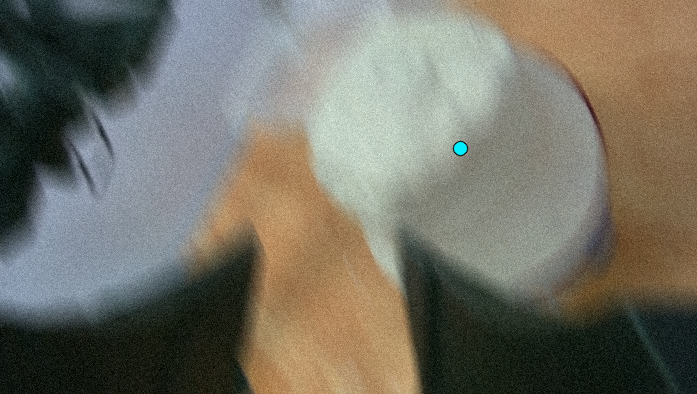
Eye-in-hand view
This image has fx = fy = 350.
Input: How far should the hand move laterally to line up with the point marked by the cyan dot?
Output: Right 0.068 m.
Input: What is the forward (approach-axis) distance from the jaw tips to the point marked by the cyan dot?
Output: 0.061 m.
